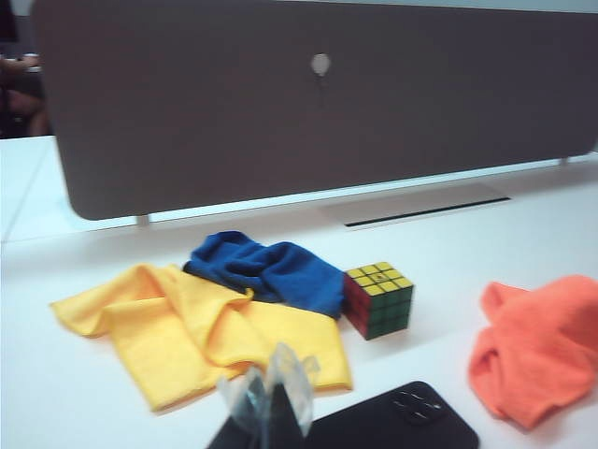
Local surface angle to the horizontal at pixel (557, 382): 14°
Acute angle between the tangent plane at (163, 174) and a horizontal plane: 89°
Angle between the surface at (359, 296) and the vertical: 4°
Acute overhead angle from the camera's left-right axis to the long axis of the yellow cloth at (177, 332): 19°
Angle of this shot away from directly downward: 65°
